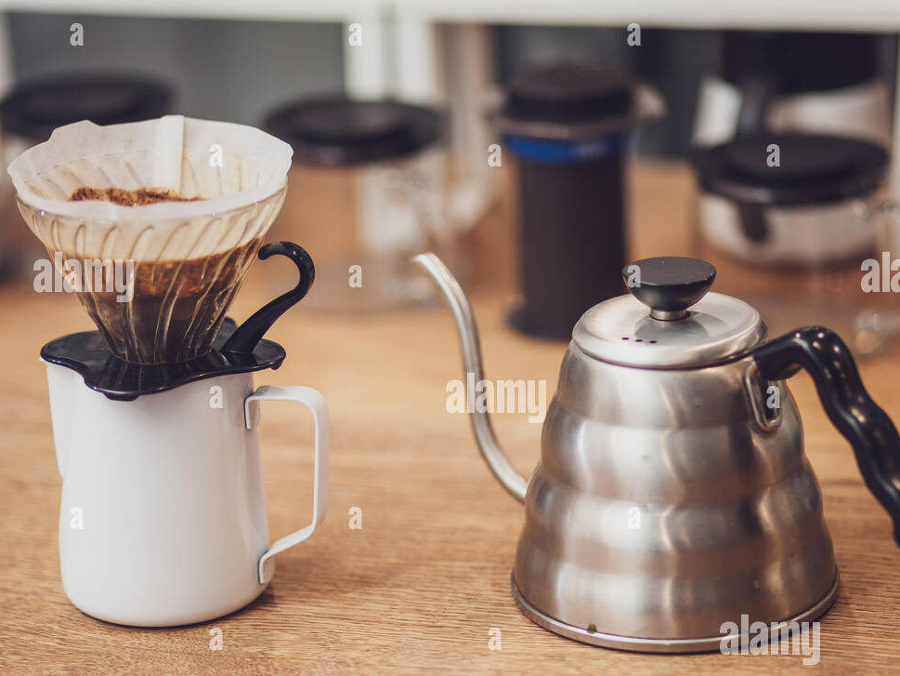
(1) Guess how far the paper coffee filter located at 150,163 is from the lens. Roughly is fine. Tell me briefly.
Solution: 953 mm.
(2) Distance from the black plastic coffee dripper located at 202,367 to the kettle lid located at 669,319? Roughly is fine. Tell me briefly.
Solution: roughly 204 mm
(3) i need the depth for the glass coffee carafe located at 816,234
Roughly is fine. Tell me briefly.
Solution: It's roughly 1392 mm from the lens.
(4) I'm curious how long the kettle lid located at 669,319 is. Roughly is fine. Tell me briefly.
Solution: About 78 mm, I think.
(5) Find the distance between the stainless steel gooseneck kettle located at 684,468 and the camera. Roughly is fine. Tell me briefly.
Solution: Roughly 922 mm from the viewpoint.
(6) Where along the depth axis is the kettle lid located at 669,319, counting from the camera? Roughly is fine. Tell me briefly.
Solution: Around 938 mm.
